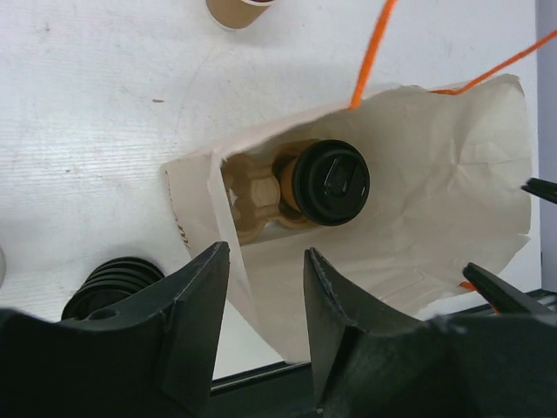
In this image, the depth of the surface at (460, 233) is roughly 27.7 centimetres.
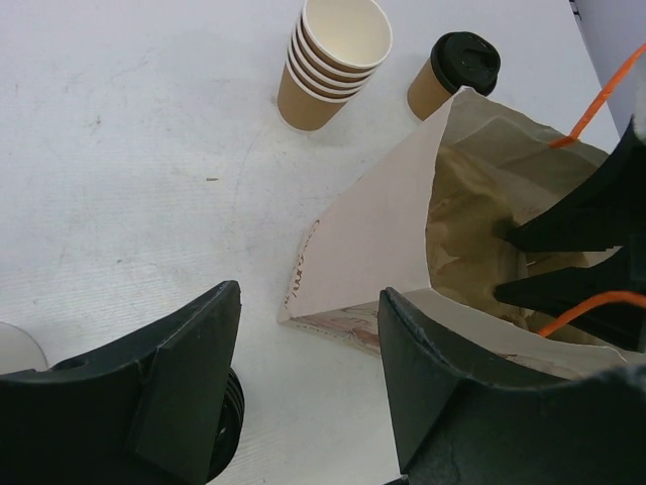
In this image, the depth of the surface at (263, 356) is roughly 39.8 centimetres.
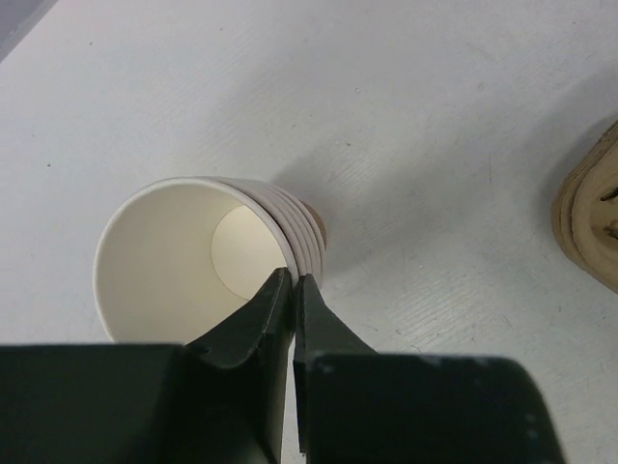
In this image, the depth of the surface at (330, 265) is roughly 29.3 centimetres.
